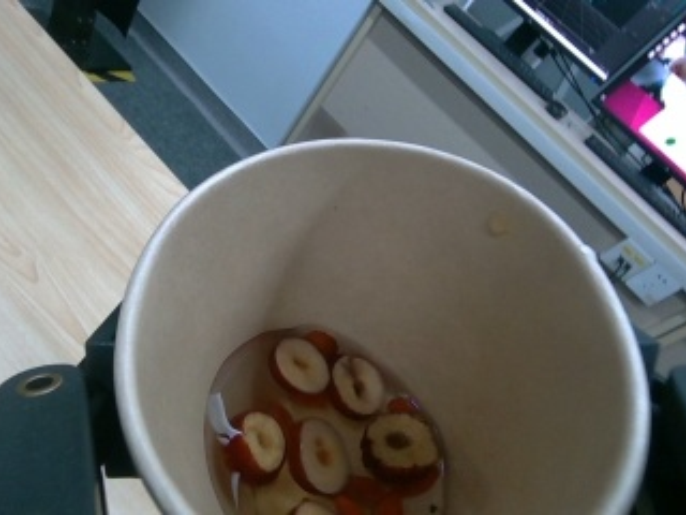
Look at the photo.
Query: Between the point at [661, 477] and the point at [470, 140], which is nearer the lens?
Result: point at [661, 477]
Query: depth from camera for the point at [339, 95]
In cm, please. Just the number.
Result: 149
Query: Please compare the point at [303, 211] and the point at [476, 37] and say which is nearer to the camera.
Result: point at [303, 211]
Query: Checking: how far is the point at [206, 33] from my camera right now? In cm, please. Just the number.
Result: 161
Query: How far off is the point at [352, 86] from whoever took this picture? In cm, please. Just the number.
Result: 146
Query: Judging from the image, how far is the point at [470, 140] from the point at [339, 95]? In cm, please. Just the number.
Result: 44
